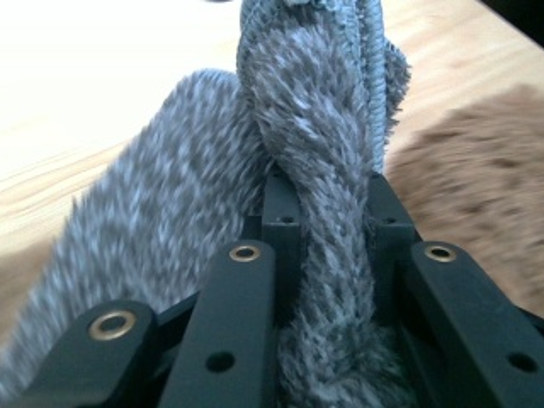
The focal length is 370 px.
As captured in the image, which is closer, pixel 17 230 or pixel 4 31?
pixel 17 230

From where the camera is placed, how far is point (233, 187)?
0.401 feet

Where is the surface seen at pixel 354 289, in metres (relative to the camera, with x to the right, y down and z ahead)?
(0.018, 0.019, 0.081)

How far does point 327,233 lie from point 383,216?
0.56 inches

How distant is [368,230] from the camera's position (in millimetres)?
87

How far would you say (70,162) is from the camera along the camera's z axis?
23.3cm

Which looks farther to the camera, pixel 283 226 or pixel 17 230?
pixel 17 230

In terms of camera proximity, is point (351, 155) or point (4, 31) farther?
point (4, 31)

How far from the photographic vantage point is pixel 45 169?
0.751ft

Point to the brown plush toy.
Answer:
(532,211)

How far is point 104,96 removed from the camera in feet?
0.86

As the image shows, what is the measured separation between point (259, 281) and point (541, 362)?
0.147 ft

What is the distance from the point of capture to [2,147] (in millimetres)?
233

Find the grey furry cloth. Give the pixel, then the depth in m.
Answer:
(322, 170), 0.090 m

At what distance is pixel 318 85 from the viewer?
0.09m

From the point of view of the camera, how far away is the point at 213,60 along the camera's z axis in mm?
289

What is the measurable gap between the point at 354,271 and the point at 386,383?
25mm

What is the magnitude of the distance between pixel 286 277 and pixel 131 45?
26.9 cm

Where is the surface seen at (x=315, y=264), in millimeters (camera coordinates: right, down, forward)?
(10, 14, 84)
